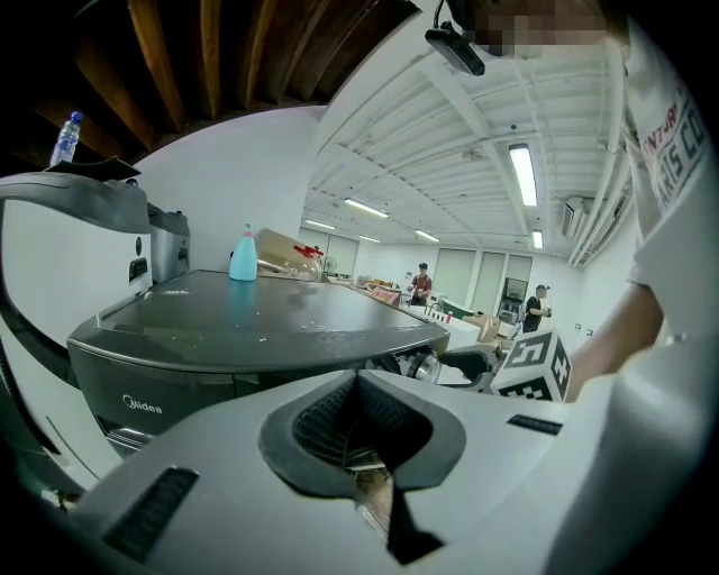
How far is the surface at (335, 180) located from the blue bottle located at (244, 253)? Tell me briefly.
~11.1 ft
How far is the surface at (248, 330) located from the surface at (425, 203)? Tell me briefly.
~12.9 ft
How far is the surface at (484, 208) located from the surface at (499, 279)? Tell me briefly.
~8.1 ft
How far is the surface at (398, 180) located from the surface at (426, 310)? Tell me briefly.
~8.3 ft
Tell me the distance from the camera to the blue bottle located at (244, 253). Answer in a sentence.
The blue bottle located at (244, 253) sits about 1.4 ft away.
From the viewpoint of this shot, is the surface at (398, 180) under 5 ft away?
No
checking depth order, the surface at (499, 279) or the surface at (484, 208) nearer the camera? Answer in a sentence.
That's the surface at (484, 208).
